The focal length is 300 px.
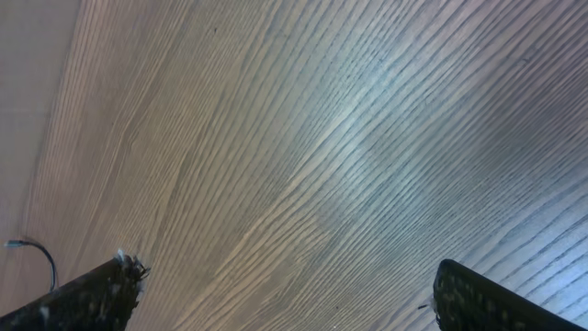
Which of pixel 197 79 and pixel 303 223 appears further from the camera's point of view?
pixel 197 79

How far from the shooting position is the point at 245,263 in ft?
1.180

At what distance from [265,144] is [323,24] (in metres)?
0.131

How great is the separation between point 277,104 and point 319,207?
11.3 cm

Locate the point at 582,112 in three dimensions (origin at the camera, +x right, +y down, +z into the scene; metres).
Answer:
(0.205, -0.036, 0.208)

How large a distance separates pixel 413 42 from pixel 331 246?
20.5 centimetres

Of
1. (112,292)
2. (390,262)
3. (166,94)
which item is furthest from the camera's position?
(166,94)

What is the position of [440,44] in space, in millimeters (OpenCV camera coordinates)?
(119, -96, 236)

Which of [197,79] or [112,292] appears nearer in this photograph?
[112,292]

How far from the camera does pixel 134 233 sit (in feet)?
1.436

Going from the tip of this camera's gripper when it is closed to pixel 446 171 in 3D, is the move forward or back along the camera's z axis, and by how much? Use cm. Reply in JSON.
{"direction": "forward", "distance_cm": 15.7}

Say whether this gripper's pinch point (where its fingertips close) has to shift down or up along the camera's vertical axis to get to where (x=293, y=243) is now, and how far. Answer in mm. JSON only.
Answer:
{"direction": "down", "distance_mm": 51}

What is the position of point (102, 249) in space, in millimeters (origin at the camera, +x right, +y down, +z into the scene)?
(-307, 138, 480)

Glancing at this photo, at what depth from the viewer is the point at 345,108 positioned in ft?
0.907

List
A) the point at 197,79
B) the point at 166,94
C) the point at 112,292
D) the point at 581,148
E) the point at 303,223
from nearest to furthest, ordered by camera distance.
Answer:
the point at 112,292, the point at 581,148, the point at 303,223, the point at 197,79, the point at 166,94

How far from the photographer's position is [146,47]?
365 mm

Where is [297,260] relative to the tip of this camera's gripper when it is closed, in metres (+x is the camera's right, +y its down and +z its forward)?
(0.007, 0.071, 0.234)

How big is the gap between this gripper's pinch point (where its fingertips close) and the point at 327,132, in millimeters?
207

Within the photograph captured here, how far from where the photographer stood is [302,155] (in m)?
0.304

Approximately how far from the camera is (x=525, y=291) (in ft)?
0.796

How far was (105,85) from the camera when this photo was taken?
1.341 ft

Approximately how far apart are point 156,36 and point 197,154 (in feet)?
0.494

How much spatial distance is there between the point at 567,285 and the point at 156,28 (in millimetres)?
471

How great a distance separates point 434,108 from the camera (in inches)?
9.70

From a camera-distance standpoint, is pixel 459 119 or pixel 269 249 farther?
pixel 269 249

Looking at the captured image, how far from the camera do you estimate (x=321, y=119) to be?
0.948 feet

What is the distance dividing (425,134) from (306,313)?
0.233 metres
